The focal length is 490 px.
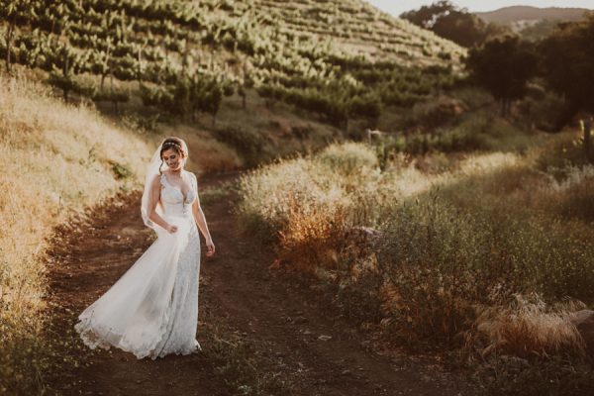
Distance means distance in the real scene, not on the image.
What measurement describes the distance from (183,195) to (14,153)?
264 inches

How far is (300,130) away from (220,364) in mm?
22531

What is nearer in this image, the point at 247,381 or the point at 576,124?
the point at 247,381

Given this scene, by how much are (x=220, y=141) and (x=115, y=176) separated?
363 inches

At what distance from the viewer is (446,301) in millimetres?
5434

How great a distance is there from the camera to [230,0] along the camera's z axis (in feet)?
149

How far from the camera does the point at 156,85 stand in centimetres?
2459

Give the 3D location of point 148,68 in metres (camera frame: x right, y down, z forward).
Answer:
(-7.76, -6.73, 25.64)

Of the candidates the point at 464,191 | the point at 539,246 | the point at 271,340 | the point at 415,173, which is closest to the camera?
the point at 271,340

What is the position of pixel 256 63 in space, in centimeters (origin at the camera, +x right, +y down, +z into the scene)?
(-277, -927, 3400)

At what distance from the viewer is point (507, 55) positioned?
31.5 meters

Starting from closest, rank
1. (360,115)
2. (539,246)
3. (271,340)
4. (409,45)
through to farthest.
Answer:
(271,340) < (539,246) < (360,115) < (409,45)

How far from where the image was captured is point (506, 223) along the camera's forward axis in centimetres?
848

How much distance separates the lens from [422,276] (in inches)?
224

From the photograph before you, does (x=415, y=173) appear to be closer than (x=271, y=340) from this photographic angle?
No

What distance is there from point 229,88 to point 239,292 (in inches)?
806

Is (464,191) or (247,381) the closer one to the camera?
(247,381)

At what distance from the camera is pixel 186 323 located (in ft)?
16.1

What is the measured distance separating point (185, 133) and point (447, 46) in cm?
4289

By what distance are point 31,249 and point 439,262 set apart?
217 inches

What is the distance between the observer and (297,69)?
113 ft

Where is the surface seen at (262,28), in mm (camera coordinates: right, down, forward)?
(-2893, -14379, 41688)

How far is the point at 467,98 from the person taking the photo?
37.4 meters
